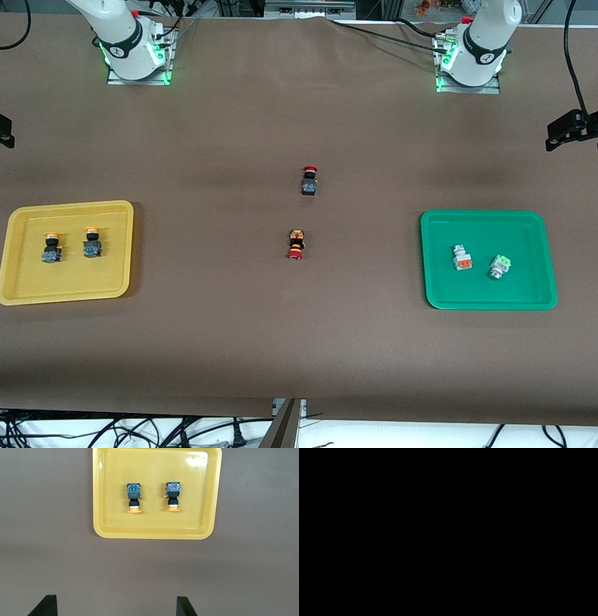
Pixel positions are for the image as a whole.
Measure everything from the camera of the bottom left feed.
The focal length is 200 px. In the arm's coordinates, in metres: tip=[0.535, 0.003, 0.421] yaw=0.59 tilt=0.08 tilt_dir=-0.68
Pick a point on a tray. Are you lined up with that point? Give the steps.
Tray: pixel (152, 534)
Going straight down, the gripper lands at: (123, 520)
Error right in the image ≈ 0.080 m
Error up in the image ≈ -0.039 m
Image right, in the arm's axes = (cos(yaw), sin(yaw)) = (cos(0.59), sin(0.59)) = (0.831, 0.556)
Image up, in the arm's axes = (-sin(yaw), cos(yaw)) = (-0.556, 0.831)
Move = error right × image right + error up × image up = 0.080 × (0.831, 0.556) + (-0.039) × (-0.556, 0.831) = (0.088, 0.012) m
Goal = tip + move = (0.535, 0.003) + (0.088, 0.012) = (0.623, 0.015) m
Distance to move = √(0.088² + 0.012²) = 0.089 m
Lined up (within 0.02 m)? 0.089 ≥ 0.02, so no
